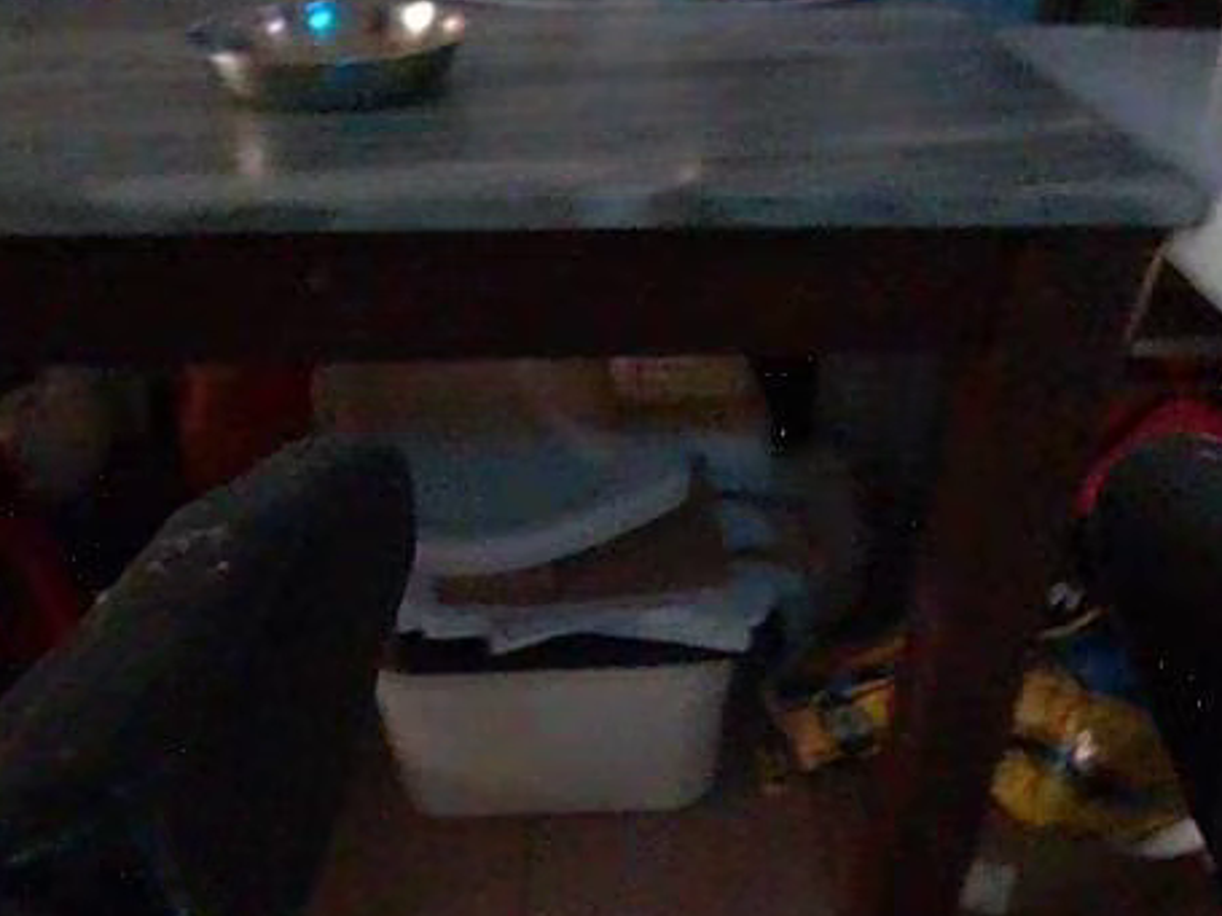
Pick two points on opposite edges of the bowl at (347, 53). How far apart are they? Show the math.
Actual size: about 11.5 cm
Opposite edges: (205, 53), (455, 53)
Size in pixels = 455 - 205 = 250 px
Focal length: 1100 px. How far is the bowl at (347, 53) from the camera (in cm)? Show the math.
Depth = focal length * actual size / size in pixels = 1100 * 11.5 / 250 = 50.6 cm
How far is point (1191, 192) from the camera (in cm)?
45.4
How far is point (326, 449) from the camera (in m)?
0.089
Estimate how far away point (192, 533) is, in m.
0.075
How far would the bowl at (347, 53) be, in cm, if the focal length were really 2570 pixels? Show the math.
Depth = focal length * actual size / size in pixels = 2570 * 11.5 / 250 = 118.2 cm
